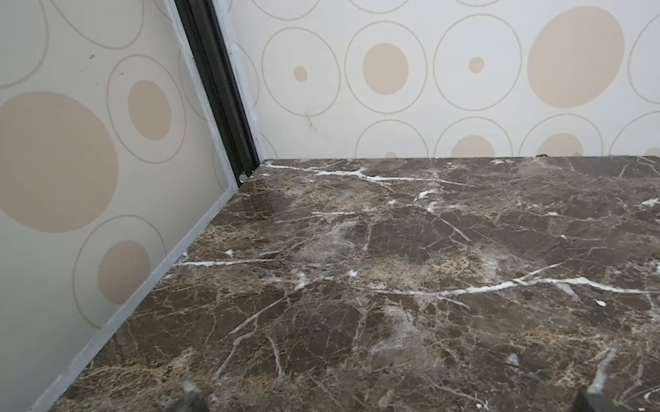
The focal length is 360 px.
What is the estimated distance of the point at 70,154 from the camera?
34.7 cm

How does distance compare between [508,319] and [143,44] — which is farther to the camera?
[143,44]

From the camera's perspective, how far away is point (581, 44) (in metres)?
0.374

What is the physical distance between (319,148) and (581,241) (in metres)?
0.354

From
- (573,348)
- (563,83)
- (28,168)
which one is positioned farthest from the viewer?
(563,83)

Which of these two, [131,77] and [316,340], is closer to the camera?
[316,340]

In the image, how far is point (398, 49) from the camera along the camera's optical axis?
43.7cm

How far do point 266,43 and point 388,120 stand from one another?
177 millimetres

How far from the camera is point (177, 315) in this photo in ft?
1.022

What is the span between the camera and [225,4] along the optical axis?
18.58 inches

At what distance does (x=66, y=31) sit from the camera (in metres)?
0.344

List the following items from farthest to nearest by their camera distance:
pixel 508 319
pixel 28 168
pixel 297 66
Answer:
pixel 297 66 → pixel 28 168 → pixel 508 319

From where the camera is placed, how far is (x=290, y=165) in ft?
1.624

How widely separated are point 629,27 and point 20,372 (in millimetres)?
628

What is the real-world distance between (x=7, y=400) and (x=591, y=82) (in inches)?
23.77

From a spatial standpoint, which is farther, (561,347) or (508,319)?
(508,319)

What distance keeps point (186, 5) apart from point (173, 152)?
0.519ft

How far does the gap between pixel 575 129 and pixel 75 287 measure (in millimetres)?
547

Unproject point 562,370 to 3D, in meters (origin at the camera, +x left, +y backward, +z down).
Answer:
(-0.143, -0.202, 0.095)

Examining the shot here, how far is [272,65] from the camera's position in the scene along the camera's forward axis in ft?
1.620

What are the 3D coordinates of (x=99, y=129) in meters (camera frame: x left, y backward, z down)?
(0.202, -0.370, -0.065)

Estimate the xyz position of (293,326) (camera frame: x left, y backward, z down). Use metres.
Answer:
(0.024, -0.277, 0.083)

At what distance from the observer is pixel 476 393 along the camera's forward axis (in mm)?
205
